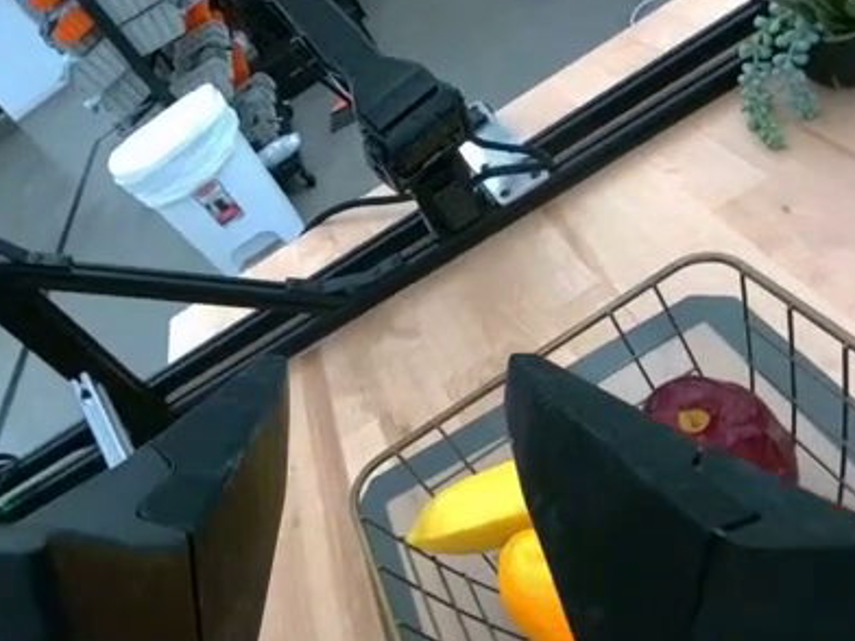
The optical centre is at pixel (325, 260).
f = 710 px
How far is the yellow banana from the fingertips along the camera's axes (x right, y down, z forward)? Express x, y, z in inches as the signed offset from the fingertips to it.
Answer:
(2.3, 4.1, 9.1)
